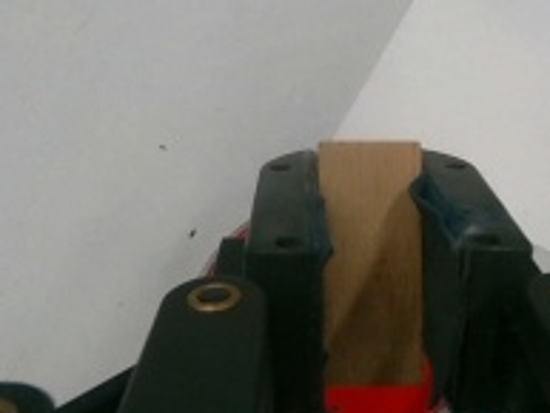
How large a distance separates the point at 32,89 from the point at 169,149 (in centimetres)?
5.5

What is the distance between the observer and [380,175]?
101 millimetres

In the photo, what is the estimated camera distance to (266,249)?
0.274 ft

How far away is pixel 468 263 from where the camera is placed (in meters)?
0.081

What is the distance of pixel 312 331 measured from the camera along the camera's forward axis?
0.276 ft

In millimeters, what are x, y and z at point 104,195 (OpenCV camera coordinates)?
(-55, -3, 208)

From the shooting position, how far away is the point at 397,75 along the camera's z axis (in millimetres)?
210

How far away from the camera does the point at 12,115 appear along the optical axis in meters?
0.222

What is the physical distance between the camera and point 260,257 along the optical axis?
0.272 feet

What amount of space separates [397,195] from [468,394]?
0.034m

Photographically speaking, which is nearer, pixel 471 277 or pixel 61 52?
pixel 471 277

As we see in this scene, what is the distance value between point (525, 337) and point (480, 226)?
0.017 meters

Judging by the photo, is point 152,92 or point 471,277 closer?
point 471,277

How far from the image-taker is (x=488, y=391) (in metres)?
0.085

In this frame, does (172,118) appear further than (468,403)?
Yes

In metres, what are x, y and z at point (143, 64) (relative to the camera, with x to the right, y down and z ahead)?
(-0.045, -0.049, 0.223)

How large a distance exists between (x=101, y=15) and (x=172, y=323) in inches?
7.28

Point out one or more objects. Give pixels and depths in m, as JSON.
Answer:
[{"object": "wooden stamp", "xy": [371, 246], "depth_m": 0.101}]
